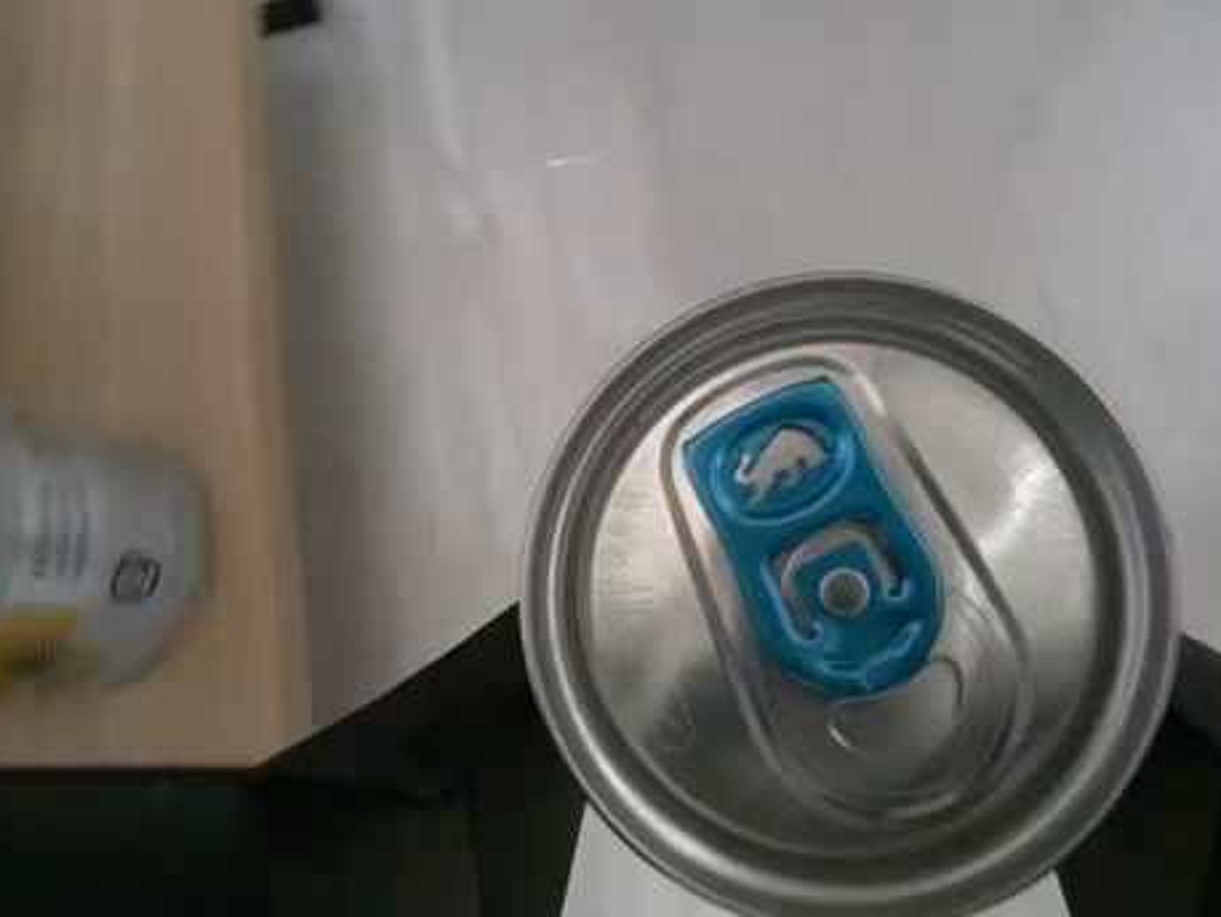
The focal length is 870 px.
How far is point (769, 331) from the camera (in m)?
0.078
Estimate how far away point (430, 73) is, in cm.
25.5
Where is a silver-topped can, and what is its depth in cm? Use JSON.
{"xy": [851, 595], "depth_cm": 7.2}
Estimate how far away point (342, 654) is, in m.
0.223
